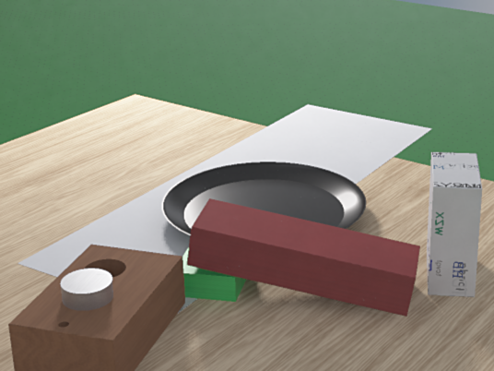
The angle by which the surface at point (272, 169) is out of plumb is 60 deg.
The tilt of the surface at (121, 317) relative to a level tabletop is 0 deg.
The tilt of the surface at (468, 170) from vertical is 90 deg.
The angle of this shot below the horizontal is 24 deg.
